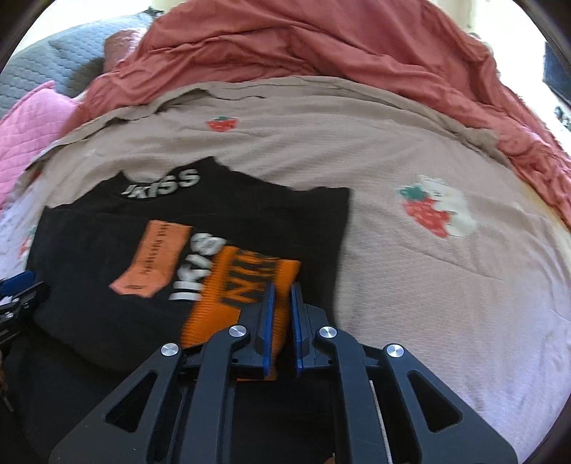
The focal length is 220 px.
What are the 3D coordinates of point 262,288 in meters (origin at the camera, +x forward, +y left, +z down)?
(0.124, 0.012, 0.031)

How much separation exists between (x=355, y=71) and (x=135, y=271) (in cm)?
47.8

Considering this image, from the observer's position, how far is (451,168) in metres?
0.230

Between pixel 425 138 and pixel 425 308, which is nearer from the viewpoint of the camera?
pixel 425 308

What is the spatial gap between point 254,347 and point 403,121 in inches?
16.12

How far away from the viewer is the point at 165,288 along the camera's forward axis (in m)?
0.128

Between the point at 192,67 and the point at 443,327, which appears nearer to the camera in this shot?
the point at 443,327

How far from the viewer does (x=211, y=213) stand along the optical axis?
0.552 feet

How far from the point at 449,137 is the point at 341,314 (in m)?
0.415

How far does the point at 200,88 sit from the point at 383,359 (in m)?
0.477

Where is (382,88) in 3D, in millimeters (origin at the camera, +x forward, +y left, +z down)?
(330, -196, -290)

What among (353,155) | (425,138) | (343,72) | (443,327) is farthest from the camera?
(343,72)

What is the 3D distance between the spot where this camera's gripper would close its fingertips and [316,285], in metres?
0.020

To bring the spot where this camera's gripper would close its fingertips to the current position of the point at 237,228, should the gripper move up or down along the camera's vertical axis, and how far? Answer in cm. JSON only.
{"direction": "up", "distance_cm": 4.1}

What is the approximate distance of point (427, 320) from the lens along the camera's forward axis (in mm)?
119

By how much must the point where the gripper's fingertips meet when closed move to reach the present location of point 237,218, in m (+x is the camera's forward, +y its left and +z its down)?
(0.029, 0.035, -0.049)

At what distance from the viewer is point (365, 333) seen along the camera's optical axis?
120mm

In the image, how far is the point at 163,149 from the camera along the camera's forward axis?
0.831ft

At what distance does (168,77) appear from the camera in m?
0.348

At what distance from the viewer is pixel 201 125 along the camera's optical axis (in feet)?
0.919

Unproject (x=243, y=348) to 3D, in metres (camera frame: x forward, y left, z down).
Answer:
(0.071, 0.014, 0.041)

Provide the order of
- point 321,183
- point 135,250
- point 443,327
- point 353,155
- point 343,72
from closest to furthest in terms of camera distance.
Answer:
1. point 443,327
2. point 135,250
3. point 321,183
4. point 353,155
5. point 343,72

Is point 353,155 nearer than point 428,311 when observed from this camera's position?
No

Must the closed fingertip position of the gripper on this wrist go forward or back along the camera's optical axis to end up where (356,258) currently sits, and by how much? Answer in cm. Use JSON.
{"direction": "forward", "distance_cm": 2.5}

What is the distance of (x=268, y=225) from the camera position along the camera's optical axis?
15.2 centimetres

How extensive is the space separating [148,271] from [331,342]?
0.439ft

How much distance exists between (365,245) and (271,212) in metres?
0.077
